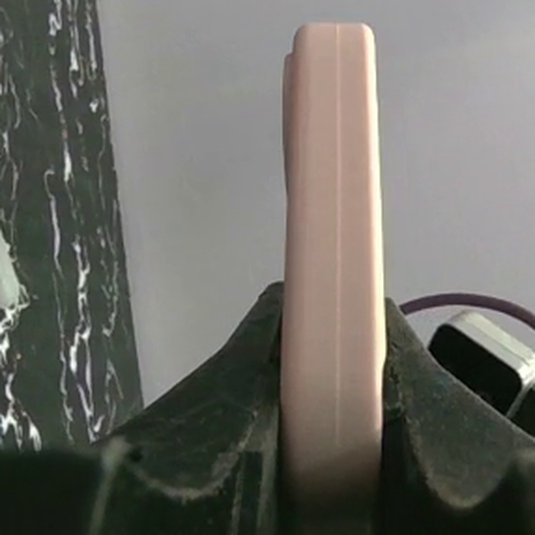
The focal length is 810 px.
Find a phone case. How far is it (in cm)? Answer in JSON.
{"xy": [335, 245], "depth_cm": 10.0}
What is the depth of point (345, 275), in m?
0.10
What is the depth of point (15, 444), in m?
0.53
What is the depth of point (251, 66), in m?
0.83
